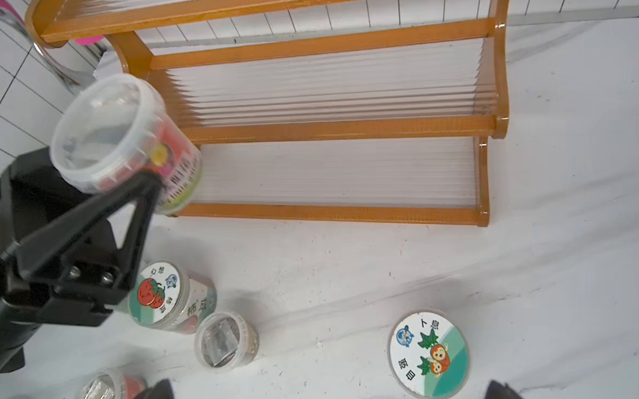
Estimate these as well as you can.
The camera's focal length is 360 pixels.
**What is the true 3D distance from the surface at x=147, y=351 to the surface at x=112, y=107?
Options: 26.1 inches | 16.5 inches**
16.5 inches

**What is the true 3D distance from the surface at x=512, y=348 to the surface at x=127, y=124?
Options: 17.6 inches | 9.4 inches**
17.6 inches

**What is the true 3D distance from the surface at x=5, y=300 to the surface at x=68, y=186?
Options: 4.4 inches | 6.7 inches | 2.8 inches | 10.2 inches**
2.8 inches

